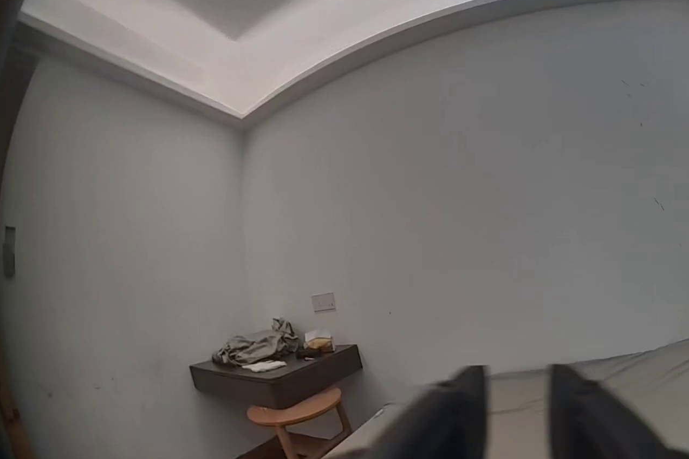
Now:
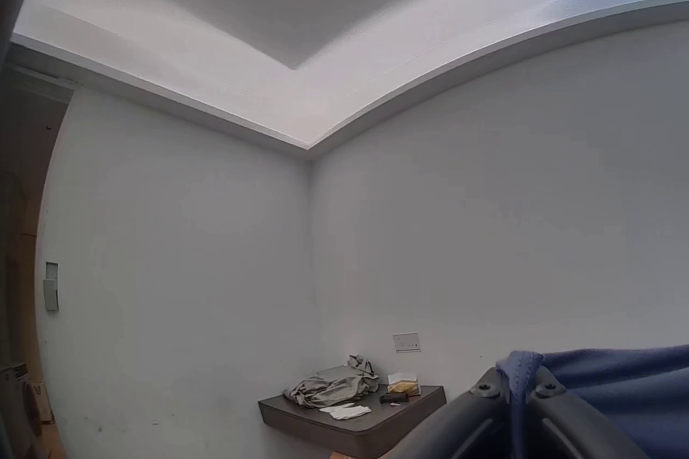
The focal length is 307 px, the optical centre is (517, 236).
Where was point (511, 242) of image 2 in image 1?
[419, 202]
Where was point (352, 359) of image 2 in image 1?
[275, 322]
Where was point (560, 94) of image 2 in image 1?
[475, 66]
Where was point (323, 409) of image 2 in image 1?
[244, 366]
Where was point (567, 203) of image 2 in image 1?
[472, 165]
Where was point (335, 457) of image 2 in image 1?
[252, 409]
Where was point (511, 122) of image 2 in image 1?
[427, 90]
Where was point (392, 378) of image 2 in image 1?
[309, 336]
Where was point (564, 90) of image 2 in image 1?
[479, 62]
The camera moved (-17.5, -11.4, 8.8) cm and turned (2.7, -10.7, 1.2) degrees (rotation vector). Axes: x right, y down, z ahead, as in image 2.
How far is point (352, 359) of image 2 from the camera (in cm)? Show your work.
Same point in image 1: (275, 322)
Lens distortion: too large to triangulate
Estimated depth: about 155.7 cm
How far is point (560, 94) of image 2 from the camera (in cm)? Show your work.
Same point in image 1: (475, 66)
Lens distortion: too large to triangulate
Estimated depth: about 141.8 cm
